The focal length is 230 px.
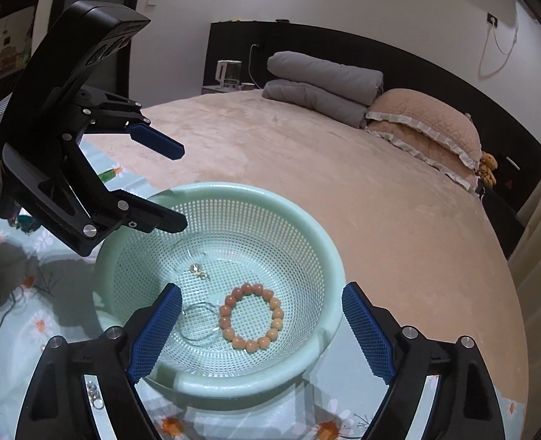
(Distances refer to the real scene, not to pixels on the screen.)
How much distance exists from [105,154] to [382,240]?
0.598m

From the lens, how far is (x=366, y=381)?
172mm

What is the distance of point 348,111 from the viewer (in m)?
1.037

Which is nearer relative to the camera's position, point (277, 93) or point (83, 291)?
point (83, 291)

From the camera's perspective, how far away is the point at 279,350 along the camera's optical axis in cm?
18.3

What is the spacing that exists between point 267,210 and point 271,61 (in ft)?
4.086

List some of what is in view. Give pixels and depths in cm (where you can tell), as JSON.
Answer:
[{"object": "dark headboard", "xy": [426, 65], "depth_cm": 93.0}, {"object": "peach bead bracelet", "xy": [250, 318]}, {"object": "thin chain", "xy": [200, 322]}]

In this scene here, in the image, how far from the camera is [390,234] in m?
0.376

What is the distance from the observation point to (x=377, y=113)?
100.4cm

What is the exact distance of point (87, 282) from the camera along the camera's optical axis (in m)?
0.193

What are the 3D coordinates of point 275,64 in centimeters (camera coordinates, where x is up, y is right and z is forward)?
(89.1, 4.2, 109.8)

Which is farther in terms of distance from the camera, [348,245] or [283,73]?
[283,73]

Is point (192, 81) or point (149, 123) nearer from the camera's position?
point (149, 123)

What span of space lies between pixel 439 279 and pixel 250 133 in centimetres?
57.8

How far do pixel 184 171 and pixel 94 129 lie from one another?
0.269m

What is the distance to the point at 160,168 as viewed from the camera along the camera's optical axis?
1.277 ft

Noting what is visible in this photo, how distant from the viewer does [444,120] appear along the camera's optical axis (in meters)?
0.809

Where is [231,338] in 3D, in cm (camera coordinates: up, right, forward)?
(-11.1, -3.5, 19.2)
